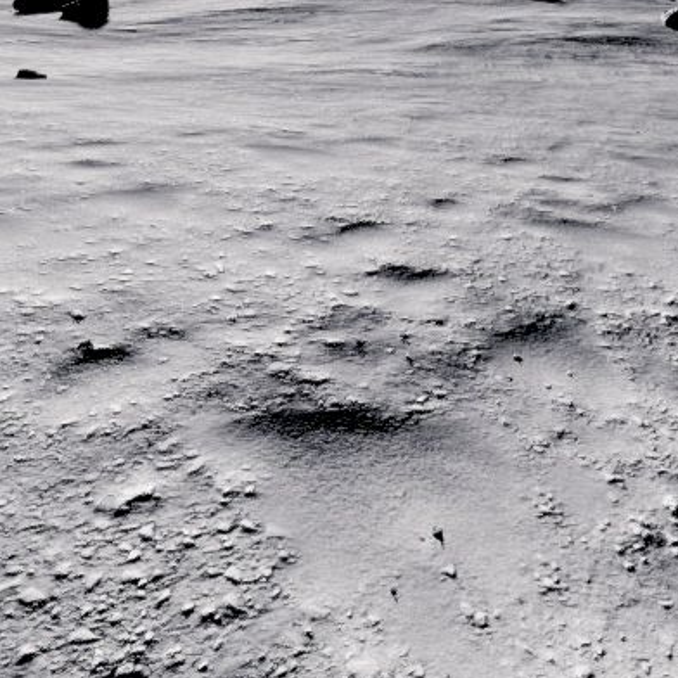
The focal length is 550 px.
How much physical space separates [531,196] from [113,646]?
6222mm

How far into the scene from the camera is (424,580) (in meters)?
2.17

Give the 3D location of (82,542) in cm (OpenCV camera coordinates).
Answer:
(-95, 75, 222)

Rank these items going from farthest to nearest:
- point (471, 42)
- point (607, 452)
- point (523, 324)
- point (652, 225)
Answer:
point (471, 42), point (652, 225), point (523, 324), point (607, 452)

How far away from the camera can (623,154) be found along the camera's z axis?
880 centimetres

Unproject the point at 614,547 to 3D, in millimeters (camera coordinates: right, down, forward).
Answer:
(1187, 884, 2342)

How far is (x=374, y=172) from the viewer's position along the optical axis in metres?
6.99

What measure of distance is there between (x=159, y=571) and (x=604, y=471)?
81.2 inches

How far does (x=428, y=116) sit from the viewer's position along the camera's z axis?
10.7 metres

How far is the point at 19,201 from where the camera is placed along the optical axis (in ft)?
17.3

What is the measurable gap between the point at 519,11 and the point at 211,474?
36525 millimetres

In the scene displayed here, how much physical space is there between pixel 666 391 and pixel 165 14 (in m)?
38.9

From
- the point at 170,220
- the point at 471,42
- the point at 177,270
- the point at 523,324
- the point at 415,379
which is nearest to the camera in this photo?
the point at 415,379

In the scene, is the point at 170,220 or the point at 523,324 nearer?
the point at 523,324

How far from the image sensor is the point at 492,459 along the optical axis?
2731 mm

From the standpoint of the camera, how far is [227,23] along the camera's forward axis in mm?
29749

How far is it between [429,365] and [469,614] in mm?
1596

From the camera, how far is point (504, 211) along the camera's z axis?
19.6 ft

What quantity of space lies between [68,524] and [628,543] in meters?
2.29

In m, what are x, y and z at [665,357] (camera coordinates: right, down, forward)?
(2.25, 0.12, 3.64)

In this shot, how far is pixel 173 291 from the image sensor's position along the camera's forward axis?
399cm

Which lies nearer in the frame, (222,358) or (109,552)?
(109,552)

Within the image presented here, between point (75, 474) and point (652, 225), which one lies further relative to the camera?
point (652, 225)
